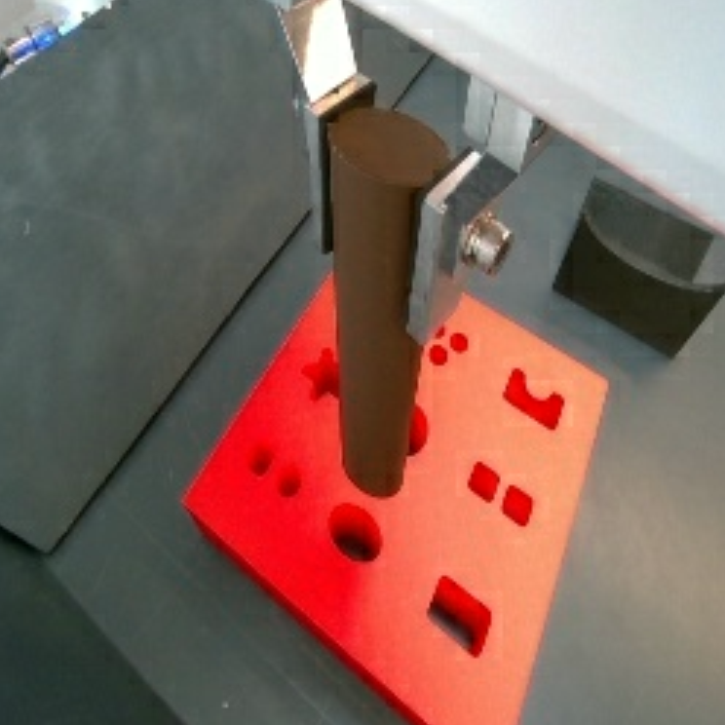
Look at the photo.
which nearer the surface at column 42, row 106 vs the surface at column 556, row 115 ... the surface at column 556, row 115
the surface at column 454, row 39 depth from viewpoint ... 7.4 centimetres
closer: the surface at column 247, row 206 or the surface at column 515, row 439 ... the surface at column 515, row 439
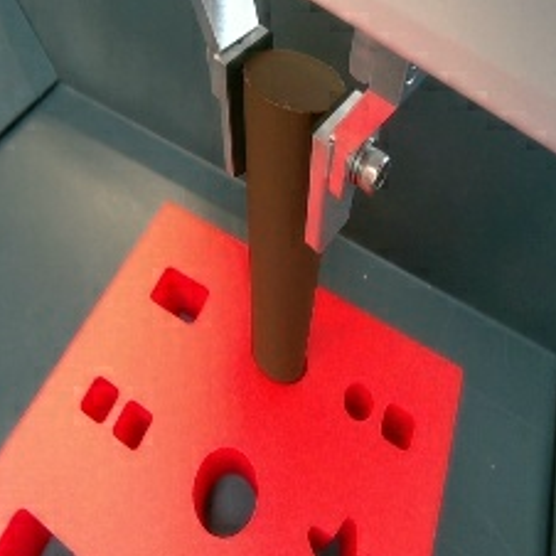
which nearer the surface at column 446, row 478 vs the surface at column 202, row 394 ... the surface at column 202, row 394
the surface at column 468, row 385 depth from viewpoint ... 29.6 centimetres
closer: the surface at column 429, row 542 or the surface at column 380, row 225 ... the surface at column 429, row 542
